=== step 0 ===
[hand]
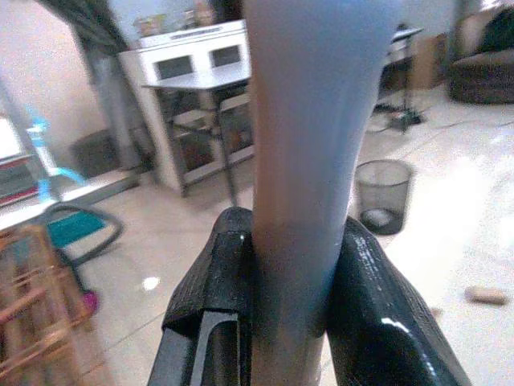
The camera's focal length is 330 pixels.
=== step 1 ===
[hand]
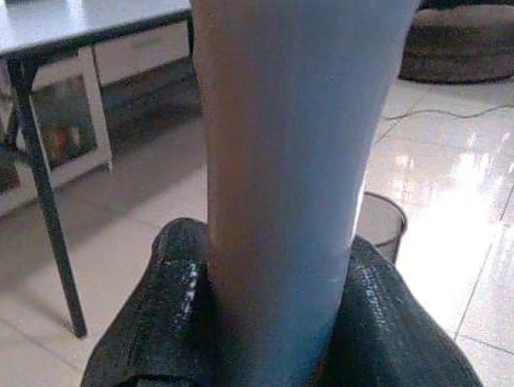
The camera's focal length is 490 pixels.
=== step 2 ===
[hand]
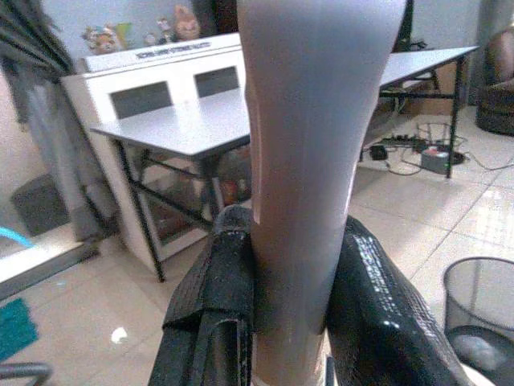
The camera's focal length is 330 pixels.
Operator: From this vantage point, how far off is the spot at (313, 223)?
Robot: 6.1 centimeters
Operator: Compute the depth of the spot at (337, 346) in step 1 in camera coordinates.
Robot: 7.3 centimeters
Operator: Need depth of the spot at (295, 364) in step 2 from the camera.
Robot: 8.4 centimeters
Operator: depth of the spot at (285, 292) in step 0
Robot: 7.1 centimeters
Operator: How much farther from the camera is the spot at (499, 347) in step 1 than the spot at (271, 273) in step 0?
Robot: 98.0 centimeters
